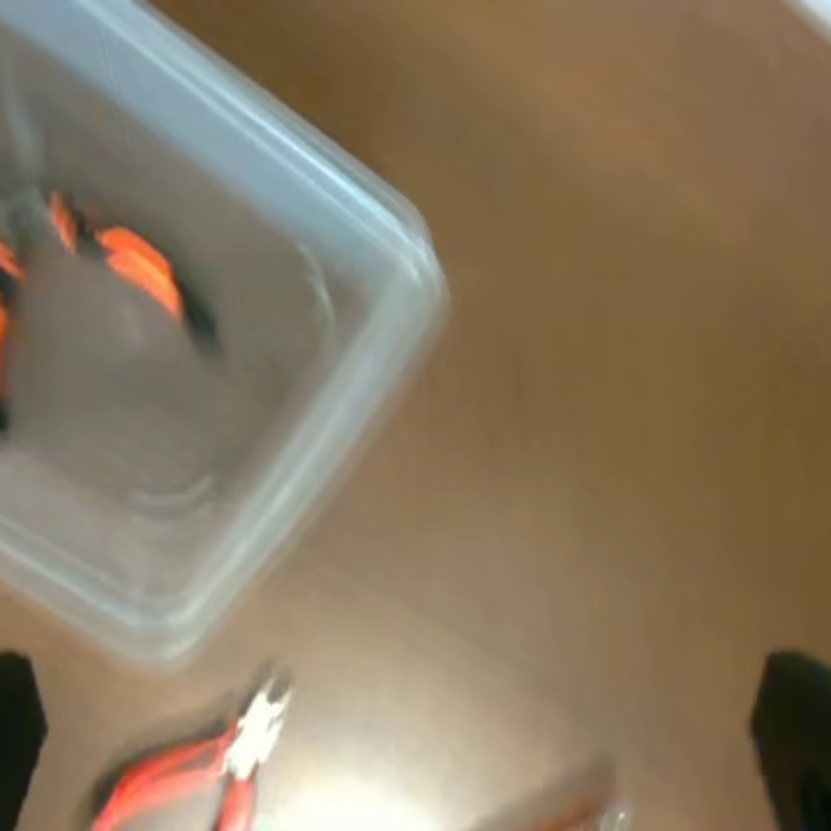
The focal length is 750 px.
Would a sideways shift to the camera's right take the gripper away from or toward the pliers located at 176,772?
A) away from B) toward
A
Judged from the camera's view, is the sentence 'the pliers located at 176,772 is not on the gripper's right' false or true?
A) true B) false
A
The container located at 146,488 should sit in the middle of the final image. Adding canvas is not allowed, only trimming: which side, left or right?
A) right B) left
A
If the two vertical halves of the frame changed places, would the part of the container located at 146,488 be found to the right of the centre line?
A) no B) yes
B
